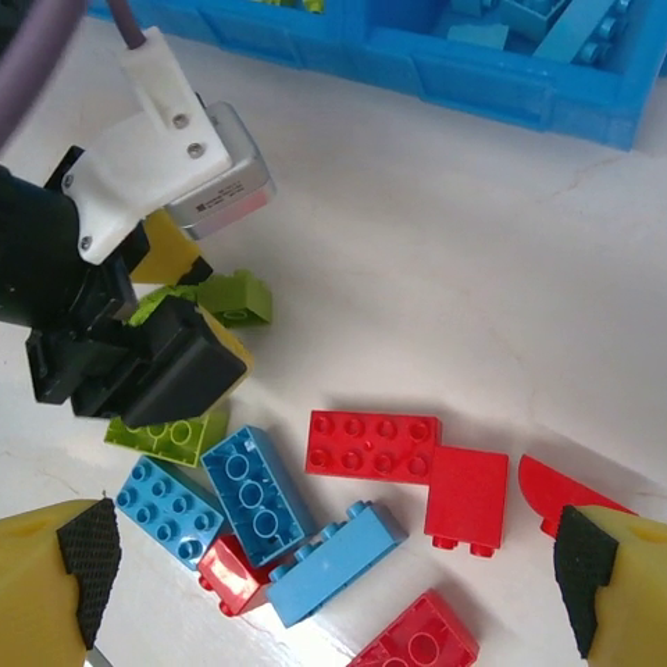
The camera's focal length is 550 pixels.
Q: A lid slides in horizontally and hides the light blue lego at (x=330, y=563) only after hiding the blue brick at (x=160, y=499). From which side of the image does it enter: left or right?
A: Left.
Q: After rotating this photo by 180 degrees, is the blue brick at (x=160, y=499) to the left or right of the light blue lego at (x=330, y=563)?
A: Right.
Q: Which of the light blue lego at (x=330, y=563) or the green brick at (x=238, y=299) sits with a smaller gap to the image's lower border?
A: The light blue lego.
